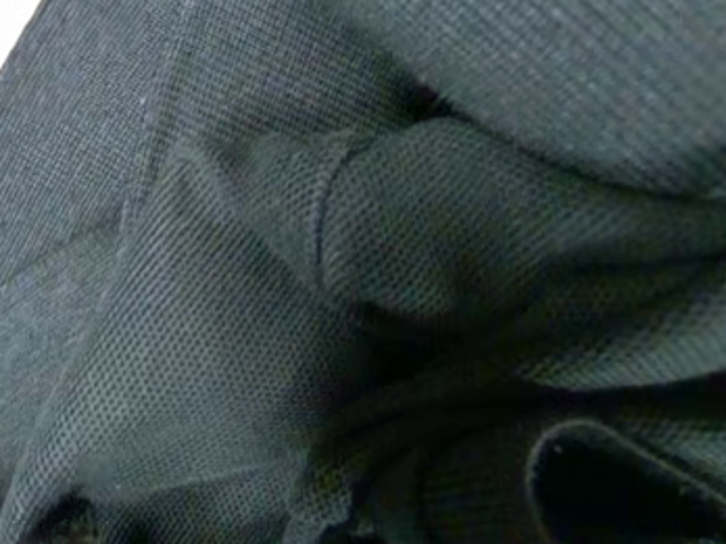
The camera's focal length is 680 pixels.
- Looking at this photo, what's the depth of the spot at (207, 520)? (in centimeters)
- Approximately 9.3 centimeters.
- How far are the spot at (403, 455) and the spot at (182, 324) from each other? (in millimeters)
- Somewhere around 30 millimeters.
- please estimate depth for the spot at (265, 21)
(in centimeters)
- I'd say 8.2 centimeters.
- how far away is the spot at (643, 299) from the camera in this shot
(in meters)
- Maybe 0.075 meters.
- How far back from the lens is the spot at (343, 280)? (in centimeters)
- Depth: 7.7 centimeters.
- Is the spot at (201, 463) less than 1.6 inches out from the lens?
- No.
